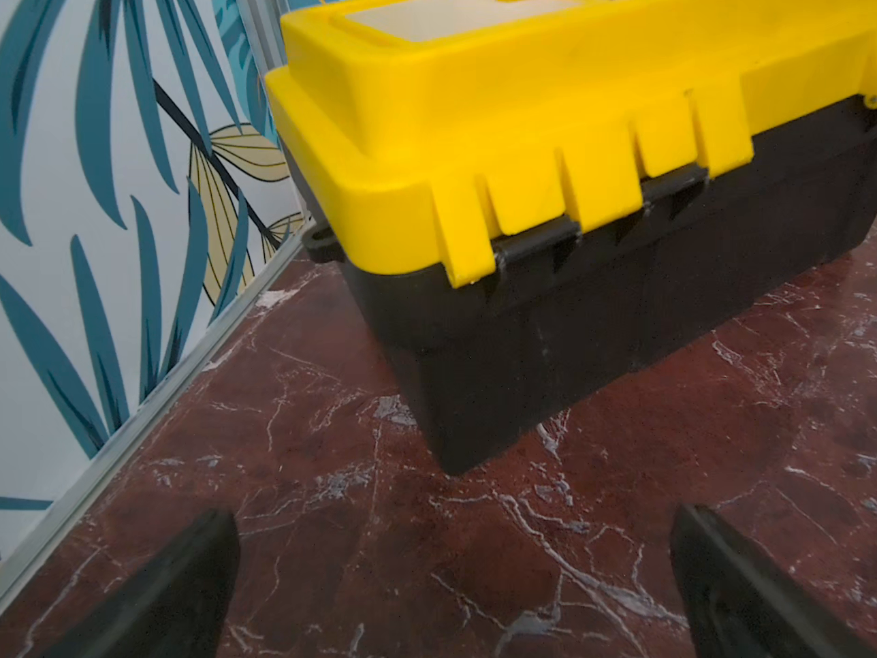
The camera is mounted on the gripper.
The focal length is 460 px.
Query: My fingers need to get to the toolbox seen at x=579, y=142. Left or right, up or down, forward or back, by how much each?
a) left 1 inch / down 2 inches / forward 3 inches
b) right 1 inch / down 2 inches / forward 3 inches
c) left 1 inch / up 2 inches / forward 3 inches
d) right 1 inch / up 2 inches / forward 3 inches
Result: d)
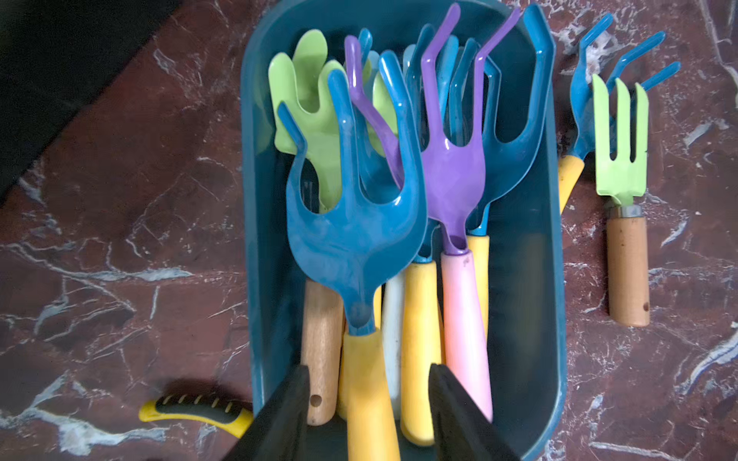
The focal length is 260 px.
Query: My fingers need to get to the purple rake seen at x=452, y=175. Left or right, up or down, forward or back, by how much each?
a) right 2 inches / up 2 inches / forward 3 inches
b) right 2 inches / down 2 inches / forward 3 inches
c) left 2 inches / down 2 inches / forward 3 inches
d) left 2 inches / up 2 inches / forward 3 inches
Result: a)
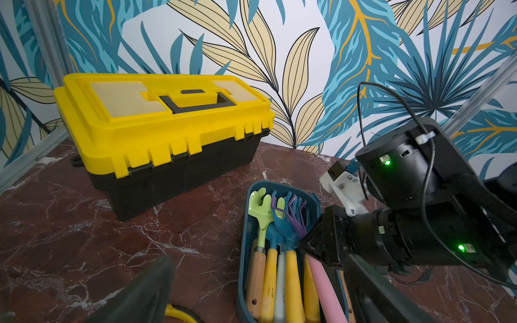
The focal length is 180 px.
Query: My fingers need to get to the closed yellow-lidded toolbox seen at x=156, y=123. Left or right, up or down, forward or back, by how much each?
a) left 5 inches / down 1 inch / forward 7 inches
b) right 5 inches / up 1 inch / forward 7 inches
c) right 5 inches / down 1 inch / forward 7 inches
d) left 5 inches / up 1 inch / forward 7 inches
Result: d)
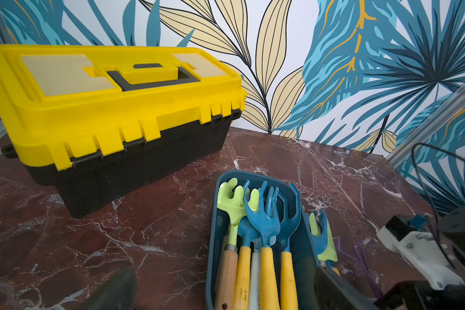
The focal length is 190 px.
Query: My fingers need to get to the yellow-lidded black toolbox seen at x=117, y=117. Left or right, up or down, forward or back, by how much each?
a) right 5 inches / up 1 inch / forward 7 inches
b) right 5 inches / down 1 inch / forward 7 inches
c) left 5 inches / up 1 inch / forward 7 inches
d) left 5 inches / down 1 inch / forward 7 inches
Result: c)
